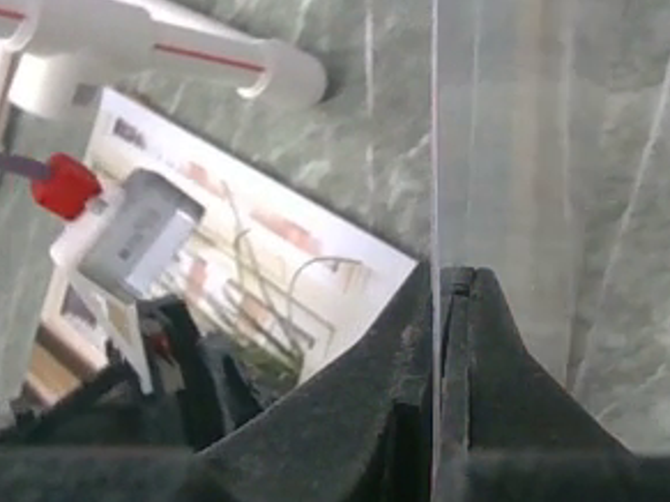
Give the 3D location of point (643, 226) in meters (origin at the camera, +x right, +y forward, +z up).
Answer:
(0.135, 0.424, 0.010)

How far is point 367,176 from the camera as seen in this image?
1.818ft

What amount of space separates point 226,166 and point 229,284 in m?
0.074

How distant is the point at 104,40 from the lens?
475 mm

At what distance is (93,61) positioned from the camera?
475 mm

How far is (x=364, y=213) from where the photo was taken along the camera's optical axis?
0.554 m

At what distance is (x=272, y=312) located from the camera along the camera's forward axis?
0.604 meters

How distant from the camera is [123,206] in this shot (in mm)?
368

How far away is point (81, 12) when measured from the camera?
18.33 inches

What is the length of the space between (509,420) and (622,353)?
0.362 meters

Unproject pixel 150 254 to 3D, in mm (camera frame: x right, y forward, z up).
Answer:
(-64, 371, 0)

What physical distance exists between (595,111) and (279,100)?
19.2 cm

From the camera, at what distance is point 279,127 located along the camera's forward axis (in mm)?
614

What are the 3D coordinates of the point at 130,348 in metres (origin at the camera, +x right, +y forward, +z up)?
(-0.072, 0.383, -0.034)

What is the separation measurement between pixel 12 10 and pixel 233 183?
0.702ft

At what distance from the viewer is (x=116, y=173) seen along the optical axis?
28.96 inches
